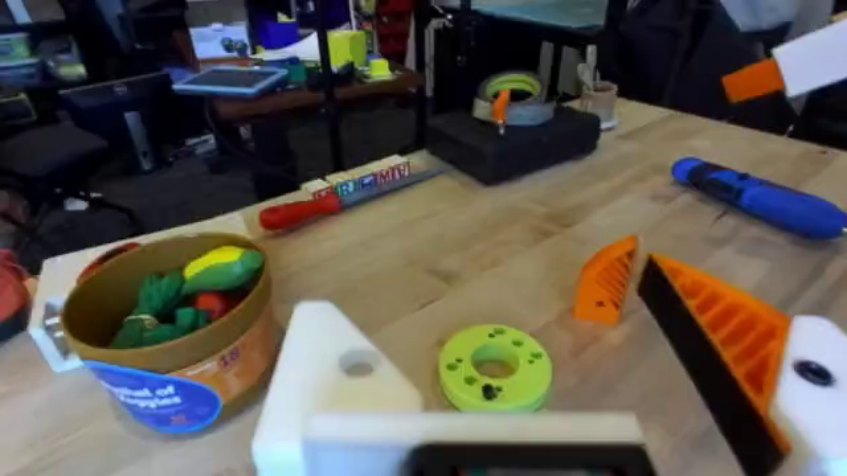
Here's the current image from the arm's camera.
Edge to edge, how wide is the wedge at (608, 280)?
4.2 cm
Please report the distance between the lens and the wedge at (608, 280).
42.5 cm
